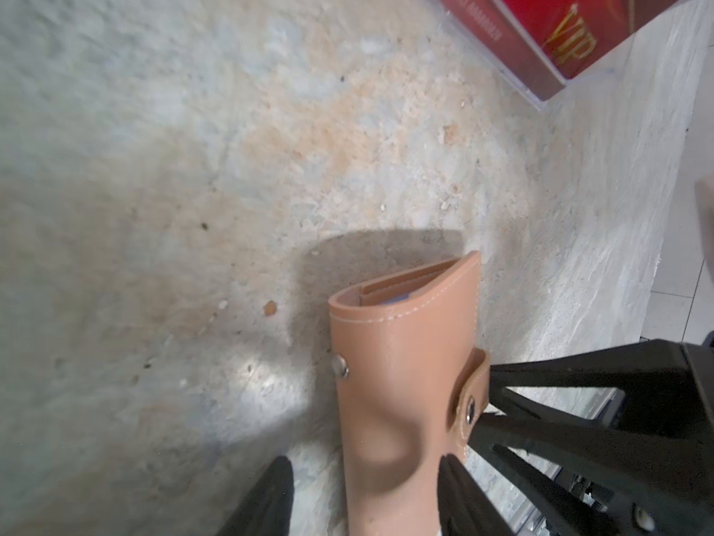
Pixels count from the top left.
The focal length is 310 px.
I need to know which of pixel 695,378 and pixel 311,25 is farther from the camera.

pixel 695,378

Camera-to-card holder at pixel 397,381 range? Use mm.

82

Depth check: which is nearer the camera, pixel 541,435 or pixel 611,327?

pixel 541,435

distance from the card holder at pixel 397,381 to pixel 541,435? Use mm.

70

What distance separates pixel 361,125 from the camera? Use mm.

94

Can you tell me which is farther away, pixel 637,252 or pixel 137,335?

pixel 637,252

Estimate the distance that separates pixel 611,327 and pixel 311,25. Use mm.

422

